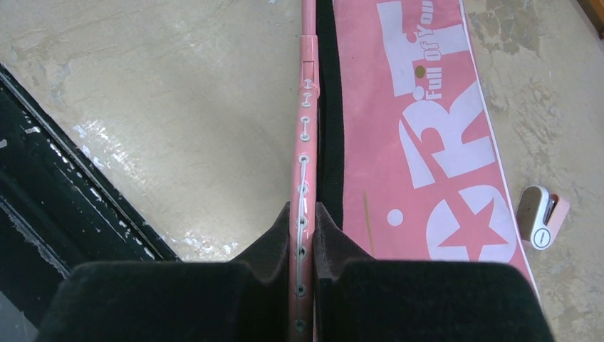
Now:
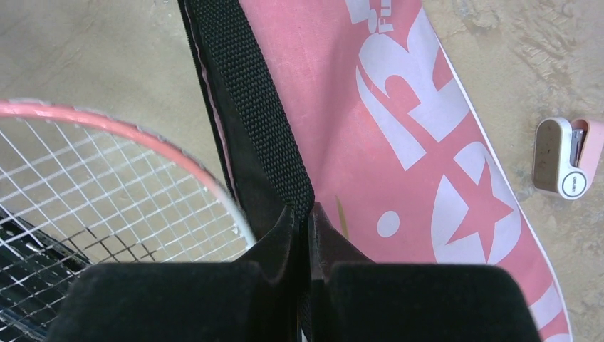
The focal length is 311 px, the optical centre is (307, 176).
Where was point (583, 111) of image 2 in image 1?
[555, 185]
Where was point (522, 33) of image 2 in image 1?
[522, 119]
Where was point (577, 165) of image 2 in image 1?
[546, 224]
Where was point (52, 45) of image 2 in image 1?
[176, 30]
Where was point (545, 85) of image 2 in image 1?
[533, 160]
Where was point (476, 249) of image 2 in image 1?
hidden
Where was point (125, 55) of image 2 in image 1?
[232, 54]
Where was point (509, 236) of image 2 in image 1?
hidden
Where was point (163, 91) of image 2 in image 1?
[255, 89]
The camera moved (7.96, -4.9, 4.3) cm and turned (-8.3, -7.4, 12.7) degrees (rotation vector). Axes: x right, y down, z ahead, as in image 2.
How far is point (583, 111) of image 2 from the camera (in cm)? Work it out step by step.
Match in image 1: (555, 185)
Lens distortion: small
Without the rotation = (555, 185) rotated by (8.3, 7.4, -12.7) degrees = (625, 70)
Disparity in x = 625 - 583 = 42 px
Pixels from centre = 625 - 307 = 318 px
Depth = (focal length × move right - pixels from centre × move ahead) / disparity = (311 × 7.96 - 318 × 4.3) / 42 = (2475.56 - 1367.4) / 42 = 1108.16 / 42 = 26.4 cm
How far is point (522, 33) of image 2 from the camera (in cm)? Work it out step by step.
Match in image 1: (522, 119)
Lens distortion: small
Without the rotation = (522, 119) rotated by (8.3, 7.4, -12.7) degrees = (574, 3)
Disparity in x = 574 - 522 = 52 px
Pixels from centre = 574 - 307 = 267 px
Depth = (focal length × move right - pixels from centre × move ahead) / disparity = (311 × 7.96 - 267 × 4.3) / 52 = (2475.56 - 1148.1) / 52 = 1327.46 / 52 = 25.5 cm
